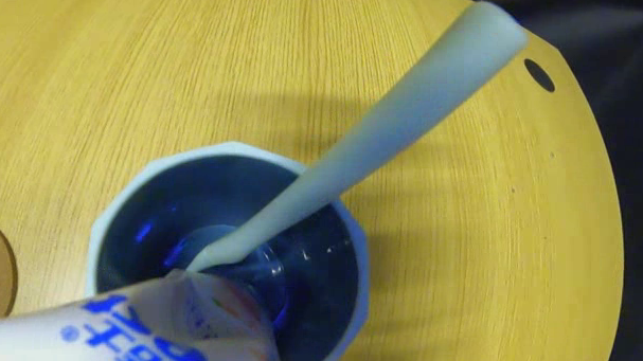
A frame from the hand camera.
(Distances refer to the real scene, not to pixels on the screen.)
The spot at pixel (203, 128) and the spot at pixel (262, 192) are 110 mm apart.
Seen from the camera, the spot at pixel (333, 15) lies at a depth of 282 mm.
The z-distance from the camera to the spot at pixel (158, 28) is 225 mm.
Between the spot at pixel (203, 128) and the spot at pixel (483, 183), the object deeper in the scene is the spot at pixel (483, 183).
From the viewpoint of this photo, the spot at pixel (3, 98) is 165 mm away.
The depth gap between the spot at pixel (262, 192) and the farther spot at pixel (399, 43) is 175 mm.
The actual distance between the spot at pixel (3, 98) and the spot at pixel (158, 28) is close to 137 mm.
